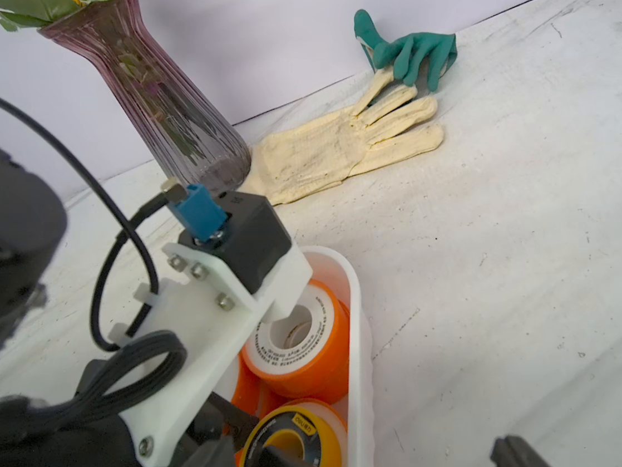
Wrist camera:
Reading the picture like a line of English text, which of the labelled orange spool at pixel (296, 352) or the vase at pixel (200, 150) would you reach first?

the vase

Sliding the vase at pixel (200, 150) away from the labelled orange spool at pixel (296, 352)? Push it left or right, as the camera sees it?

left

If this photo were flipped upside down, would the labelled orange spool at pixel (296, 352) appear below the black-and-yellow spool at pixel (304, 428)?

yes

If this were one lens of a stereo pair, which would show the smaller disparity between left and right images: the black-and-yellow spool at pixel (304, 428) or the vase at pixel (200, 150)?

the vase

If a function returns true when its first argument is farther from the camera, does `check(the labelled orange spool at pixel (296, 352), the vase at pixel (200, 150))` return true?

no

